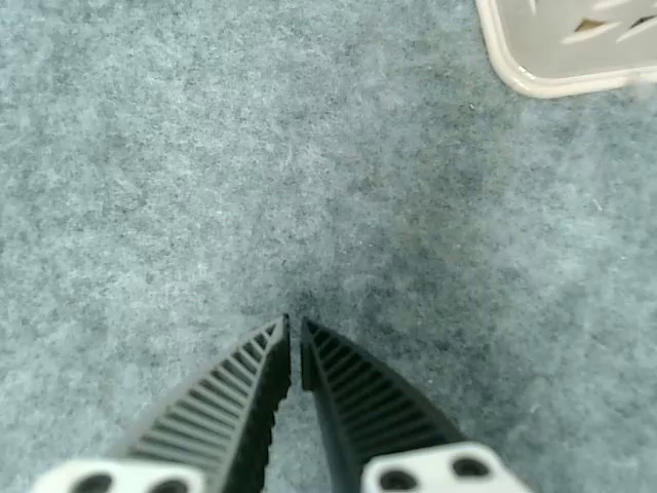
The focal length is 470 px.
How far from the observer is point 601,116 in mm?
170

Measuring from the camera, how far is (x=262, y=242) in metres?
0.161

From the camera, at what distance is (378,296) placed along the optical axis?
0.161 metres

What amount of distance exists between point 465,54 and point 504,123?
0.029 metres

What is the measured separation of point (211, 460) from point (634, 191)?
0.550ft

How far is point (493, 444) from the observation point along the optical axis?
157mm

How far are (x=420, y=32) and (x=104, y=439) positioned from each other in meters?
0.177

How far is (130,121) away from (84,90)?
0.064 ft

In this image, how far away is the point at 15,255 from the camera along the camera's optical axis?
156 millimetres

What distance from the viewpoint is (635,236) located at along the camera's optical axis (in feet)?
0.547

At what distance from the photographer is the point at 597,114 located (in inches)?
6.71

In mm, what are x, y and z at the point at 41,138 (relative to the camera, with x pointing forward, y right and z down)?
(161, -94, -35)

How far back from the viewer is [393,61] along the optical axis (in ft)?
0.559

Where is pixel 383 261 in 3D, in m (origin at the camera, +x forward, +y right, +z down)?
(0.162, 0.023, 0.007)

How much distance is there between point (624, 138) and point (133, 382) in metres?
0.192

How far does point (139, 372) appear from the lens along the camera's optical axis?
15.4cm

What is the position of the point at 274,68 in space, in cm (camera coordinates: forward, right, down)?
(16.8, -1.5, -6.2)

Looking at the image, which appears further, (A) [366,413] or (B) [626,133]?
(B) [626,133]

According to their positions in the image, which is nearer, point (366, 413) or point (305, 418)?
point (366, 413)

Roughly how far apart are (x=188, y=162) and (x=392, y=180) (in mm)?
72

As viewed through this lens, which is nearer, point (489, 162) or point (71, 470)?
point (71, 470)
